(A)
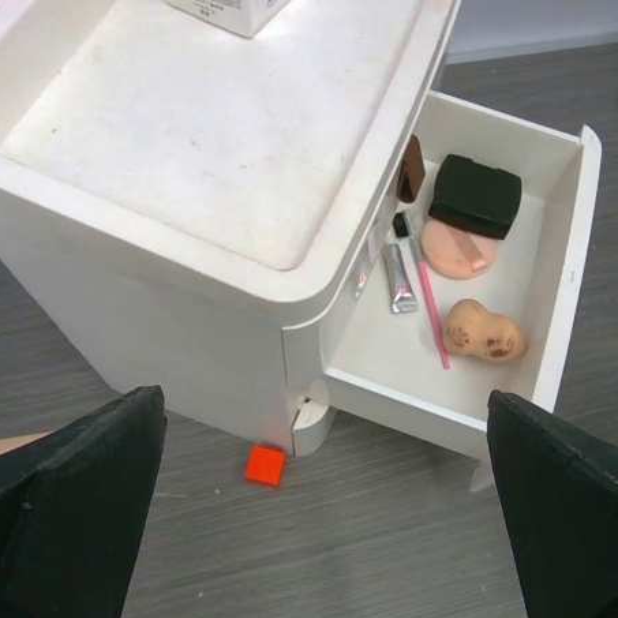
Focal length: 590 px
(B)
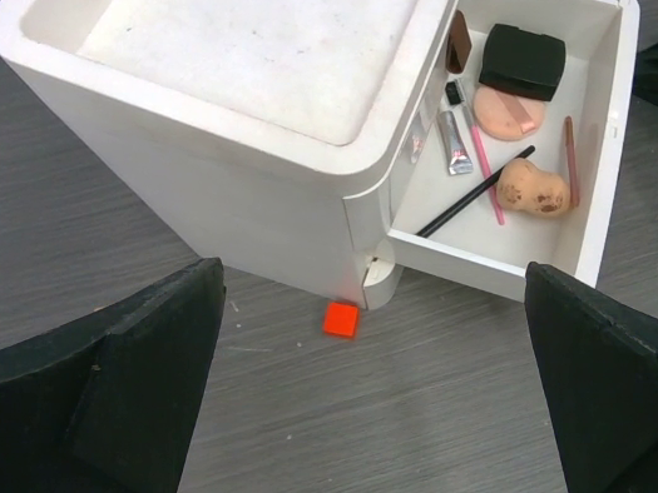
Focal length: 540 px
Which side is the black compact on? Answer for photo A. Right.
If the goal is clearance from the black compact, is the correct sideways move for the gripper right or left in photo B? Left.
